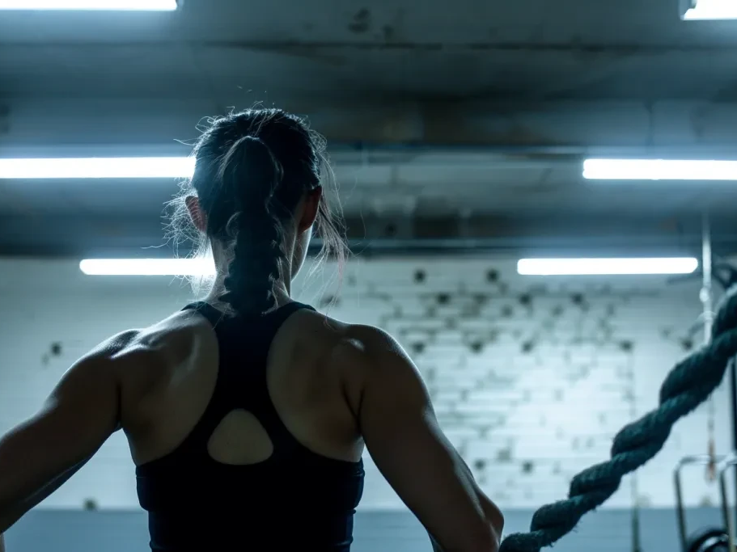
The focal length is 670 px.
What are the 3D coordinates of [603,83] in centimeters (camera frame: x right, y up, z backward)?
(141, 116, -403)

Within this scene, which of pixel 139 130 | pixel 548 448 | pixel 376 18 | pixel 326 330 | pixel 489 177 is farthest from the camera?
pixel 548 448

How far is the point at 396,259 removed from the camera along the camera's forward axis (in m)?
7.36

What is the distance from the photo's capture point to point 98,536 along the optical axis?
6.20m

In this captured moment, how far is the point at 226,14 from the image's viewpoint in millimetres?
3332

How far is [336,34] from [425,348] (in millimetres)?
4195

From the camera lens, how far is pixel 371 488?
6.90 m

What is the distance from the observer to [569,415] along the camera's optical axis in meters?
6.97

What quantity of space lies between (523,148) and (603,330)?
3709 mm

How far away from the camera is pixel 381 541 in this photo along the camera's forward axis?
6.21 metres

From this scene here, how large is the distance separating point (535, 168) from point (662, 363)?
3153 millimetres

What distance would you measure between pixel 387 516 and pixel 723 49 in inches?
201

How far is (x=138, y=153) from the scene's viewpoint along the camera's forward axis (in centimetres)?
395

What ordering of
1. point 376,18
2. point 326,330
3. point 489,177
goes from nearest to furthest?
1. point 326,330
2. point 376,18
3. point 489,177

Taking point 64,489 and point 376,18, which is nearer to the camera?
point 376,18

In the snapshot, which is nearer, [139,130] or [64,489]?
[139,130]

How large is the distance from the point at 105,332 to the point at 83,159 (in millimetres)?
3686

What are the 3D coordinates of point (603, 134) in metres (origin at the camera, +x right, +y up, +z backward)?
(1.44, 0.87, -4.12)

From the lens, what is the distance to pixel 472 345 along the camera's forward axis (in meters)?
7.14

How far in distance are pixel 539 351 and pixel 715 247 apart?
205 cm

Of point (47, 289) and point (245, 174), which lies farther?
point (47, 289)

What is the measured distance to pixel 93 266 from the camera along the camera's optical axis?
7.00m

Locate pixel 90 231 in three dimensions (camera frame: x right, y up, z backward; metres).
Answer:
(-2.78, 0.44, -6.80)
